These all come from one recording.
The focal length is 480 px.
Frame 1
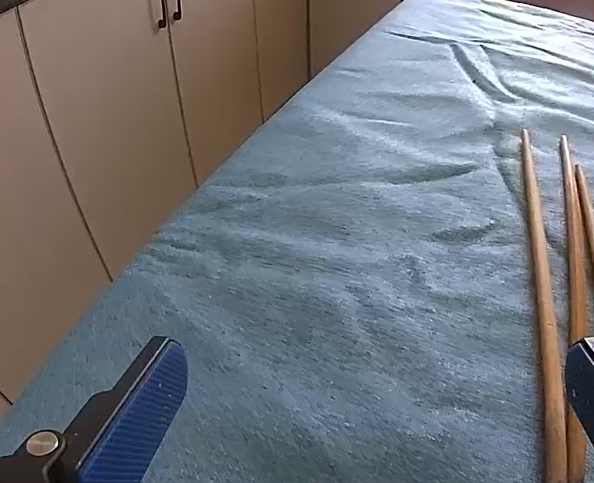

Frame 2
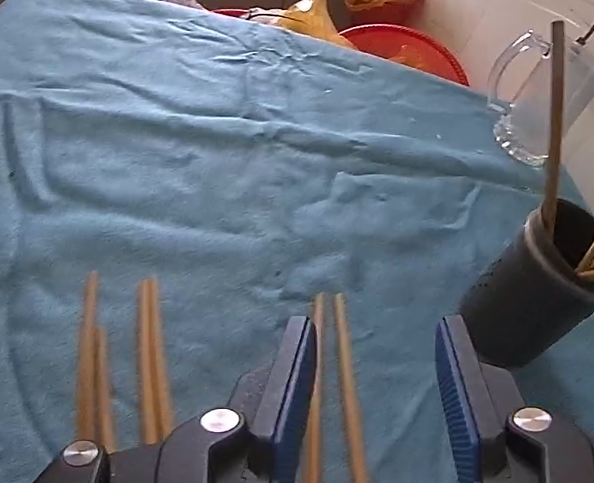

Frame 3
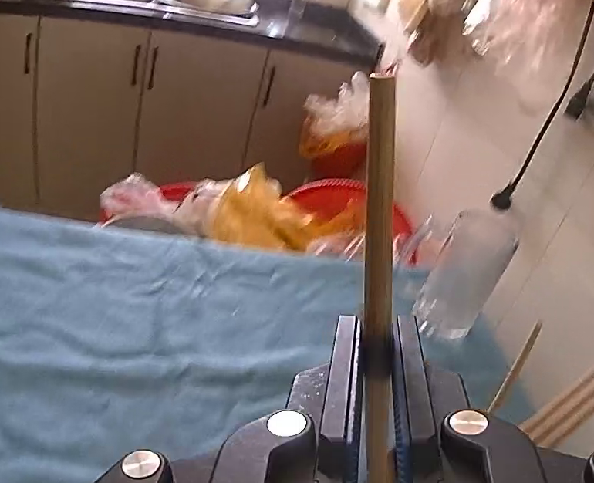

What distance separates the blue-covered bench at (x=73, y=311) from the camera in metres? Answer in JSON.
{"estimate_m": 0.465}
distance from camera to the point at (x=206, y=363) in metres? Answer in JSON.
{"estimate_m": 0.463}
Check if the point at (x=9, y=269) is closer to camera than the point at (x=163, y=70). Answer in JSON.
{"estimate": true}
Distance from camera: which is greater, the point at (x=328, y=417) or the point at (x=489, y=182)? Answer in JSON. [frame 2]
{"estimate": "point at (x=489, y=182)"}
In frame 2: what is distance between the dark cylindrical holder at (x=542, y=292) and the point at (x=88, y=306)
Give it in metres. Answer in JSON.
{"estimate_m": 0.263}
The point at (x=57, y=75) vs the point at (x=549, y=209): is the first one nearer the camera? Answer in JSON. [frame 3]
{"estimate": false}
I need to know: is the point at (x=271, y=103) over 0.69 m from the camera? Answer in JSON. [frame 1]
{"estimate": true}
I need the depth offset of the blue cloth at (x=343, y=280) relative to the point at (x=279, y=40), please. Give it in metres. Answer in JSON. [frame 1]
{"estimate_m": -1.302}
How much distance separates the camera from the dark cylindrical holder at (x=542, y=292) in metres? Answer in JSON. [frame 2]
{"estimate_m": 0.260}
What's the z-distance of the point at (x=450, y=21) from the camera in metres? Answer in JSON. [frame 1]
{"estimate_m": 0.457}
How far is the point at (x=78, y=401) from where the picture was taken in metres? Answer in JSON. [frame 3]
{"estimate_m": 0.385}
